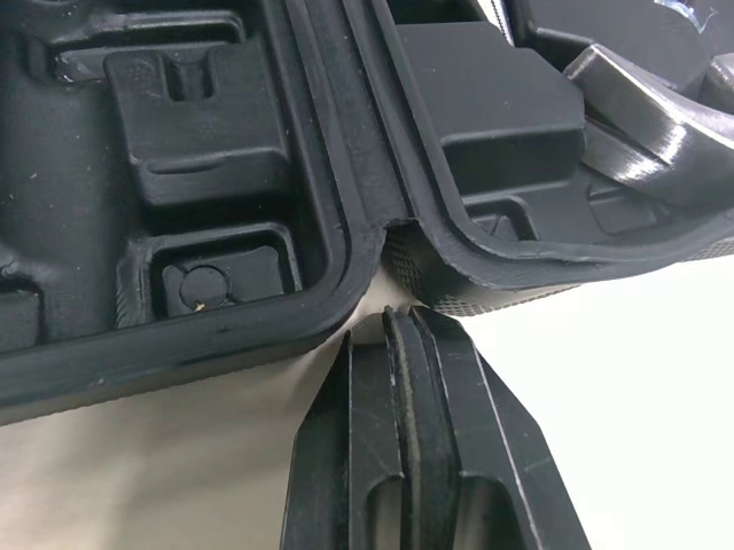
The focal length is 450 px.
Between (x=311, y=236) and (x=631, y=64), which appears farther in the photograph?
(x=631, y=64)

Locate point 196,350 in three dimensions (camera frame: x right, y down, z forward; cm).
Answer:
(-2.4, 1.0, 6.3)

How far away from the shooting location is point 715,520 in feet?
0.32

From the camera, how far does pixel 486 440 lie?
60 millimetres

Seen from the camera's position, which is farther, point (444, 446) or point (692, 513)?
point (692, 513)

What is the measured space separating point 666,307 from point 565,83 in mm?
63

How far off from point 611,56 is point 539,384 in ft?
0.25

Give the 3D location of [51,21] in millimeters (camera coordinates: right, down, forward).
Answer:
(-71, -58, 101)

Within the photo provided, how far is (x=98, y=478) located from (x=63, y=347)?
1.42 inches

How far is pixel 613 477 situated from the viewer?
3.76 inches

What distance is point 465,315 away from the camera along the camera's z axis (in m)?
0.10

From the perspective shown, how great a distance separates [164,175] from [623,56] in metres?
0.11

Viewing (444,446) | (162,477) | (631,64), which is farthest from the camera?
(631,64)

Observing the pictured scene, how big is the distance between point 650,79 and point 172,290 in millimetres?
115

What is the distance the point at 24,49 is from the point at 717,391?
7.03 inches

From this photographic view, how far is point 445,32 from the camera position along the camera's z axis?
9.9 cm

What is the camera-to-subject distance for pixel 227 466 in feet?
0.28

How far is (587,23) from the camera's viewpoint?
11.0 centimetres

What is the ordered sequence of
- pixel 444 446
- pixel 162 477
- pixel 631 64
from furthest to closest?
pixel 631 64 > pixel 162 477 > pixel 444 446

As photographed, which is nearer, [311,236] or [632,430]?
[311,236]

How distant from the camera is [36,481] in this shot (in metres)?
0.08

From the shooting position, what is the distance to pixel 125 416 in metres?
0.09

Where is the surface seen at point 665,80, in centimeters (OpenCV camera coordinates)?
(7.4, -4.8, 10.9)
